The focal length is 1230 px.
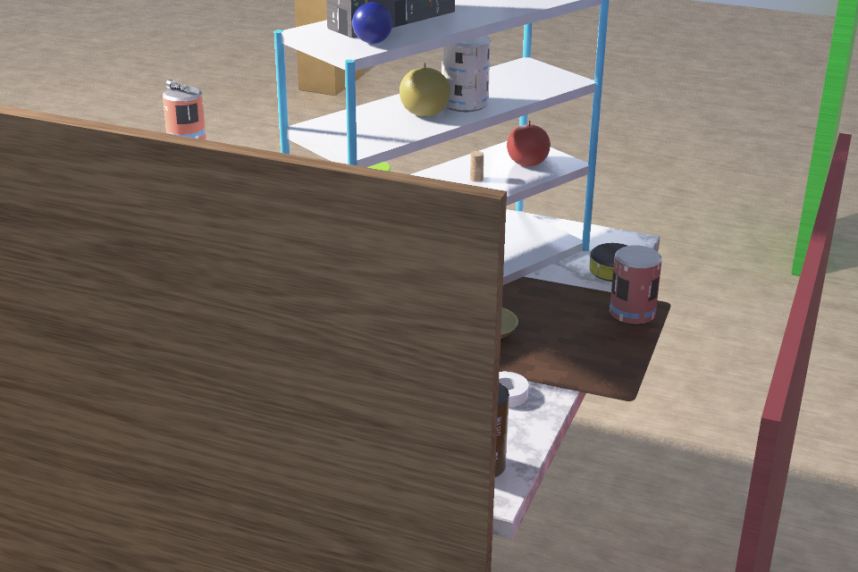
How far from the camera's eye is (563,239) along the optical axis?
219.1 centimetres

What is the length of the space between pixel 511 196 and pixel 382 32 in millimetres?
411

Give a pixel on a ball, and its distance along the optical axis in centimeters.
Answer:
(372, 22), 169.6 centimeters

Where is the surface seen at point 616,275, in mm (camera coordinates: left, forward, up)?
(-296, 1941, 16)

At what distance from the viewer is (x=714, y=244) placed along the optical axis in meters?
3.77

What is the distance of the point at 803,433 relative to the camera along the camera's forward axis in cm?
291.7

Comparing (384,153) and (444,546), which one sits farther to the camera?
(384,153)

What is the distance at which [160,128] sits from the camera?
14.958 feet

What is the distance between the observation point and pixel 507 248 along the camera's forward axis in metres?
2.16

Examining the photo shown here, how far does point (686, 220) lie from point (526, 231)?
71.59 inches

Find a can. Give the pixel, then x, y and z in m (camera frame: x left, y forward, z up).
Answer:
[467, 73], at (-0.060, 1.879, 0.325)

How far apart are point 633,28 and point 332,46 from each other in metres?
4.18

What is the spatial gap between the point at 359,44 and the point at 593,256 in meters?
0.60

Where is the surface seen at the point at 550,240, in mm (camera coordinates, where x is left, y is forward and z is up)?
(-217, 2184, 80)

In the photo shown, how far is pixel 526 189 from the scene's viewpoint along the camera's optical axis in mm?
2020

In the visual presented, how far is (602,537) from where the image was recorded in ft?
8.48

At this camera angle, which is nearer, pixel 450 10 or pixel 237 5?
pixel 450 10

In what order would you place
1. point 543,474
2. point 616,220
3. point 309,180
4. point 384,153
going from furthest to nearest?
point 616,220, point 384,153, point 543,474, point 309,180

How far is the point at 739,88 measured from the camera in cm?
498.1
